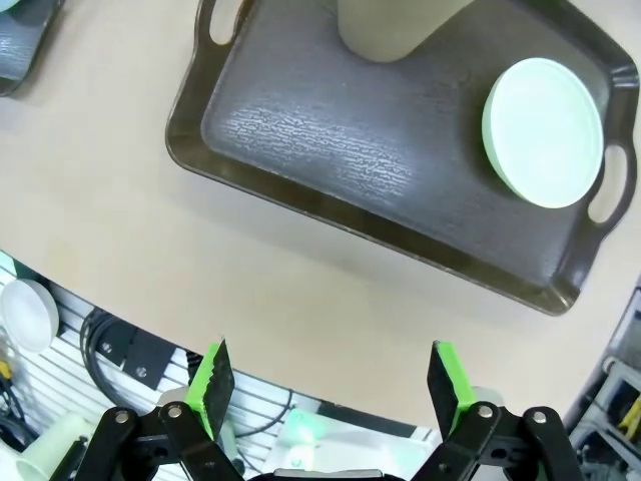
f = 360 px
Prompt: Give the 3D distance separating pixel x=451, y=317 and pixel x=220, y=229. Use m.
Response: 0.217 meters

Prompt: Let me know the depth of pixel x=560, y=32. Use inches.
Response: 10.0 inches

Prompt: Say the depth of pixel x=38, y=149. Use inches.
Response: 10.6 inches

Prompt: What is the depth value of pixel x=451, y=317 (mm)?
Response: 314 millimeters

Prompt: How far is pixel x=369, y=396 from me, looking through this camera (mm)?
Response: 329 millimeters

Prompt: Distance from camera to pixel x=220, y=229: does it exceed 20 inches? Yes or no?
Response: no

